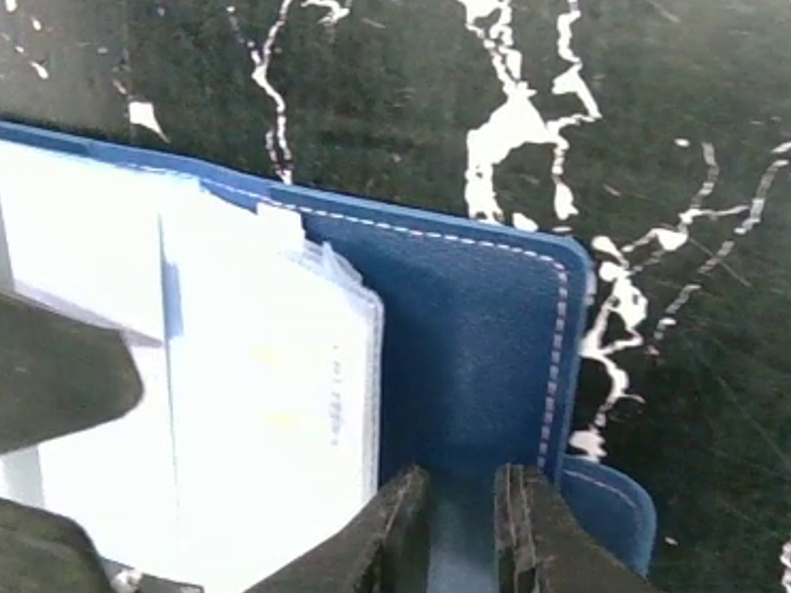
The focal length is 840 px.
Prompt: what's the forward distance to the card holder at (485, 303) from the fingertips along the gripper's axis
Response: ~2.2 cm

Prompt: Where is the card holder left-right relative to the gripper fingers, and how far?
Response: 0.5 cm to the right

